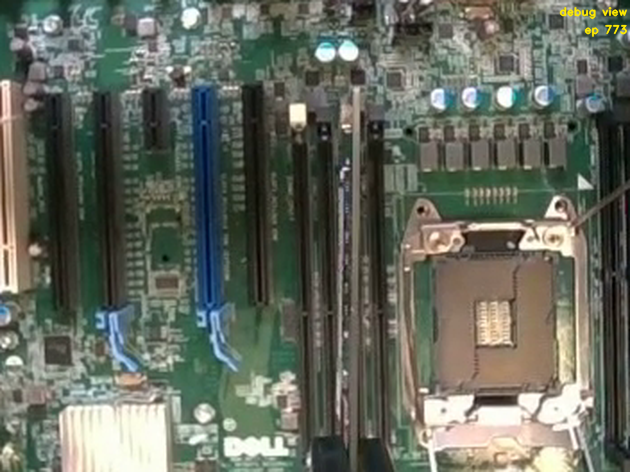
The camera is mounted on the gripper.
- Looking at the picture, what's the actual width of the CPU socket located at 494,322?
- Around 77 mm
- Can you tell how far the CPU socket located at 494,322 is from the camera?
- Around 289 mm
